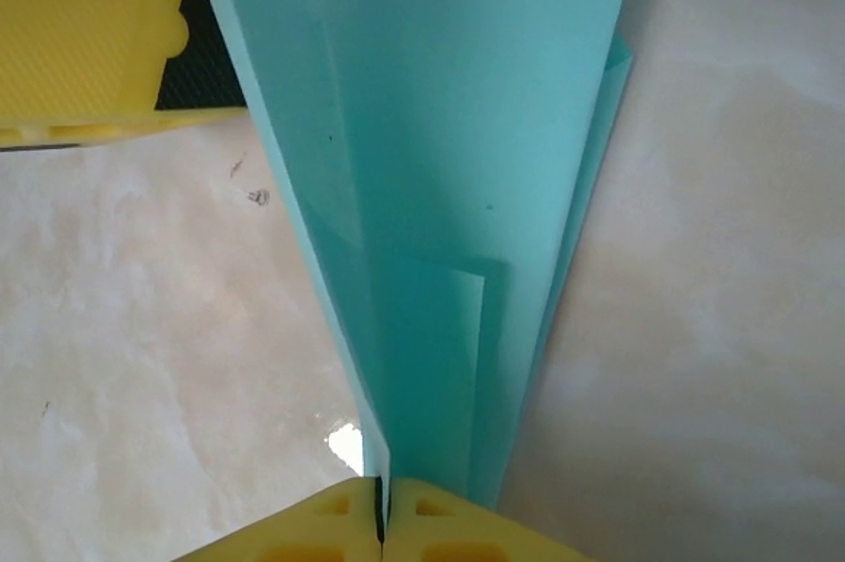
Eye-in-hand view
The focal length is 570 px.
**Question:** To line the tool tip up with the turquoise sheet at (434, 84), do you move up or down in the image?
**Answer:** up

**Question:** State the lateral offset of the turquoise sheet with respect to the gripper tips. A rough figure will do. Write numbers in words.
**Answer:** right by nine millimetres

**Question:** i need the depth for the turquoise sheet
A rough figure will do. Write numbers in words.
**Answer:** ninety-nine millimetres

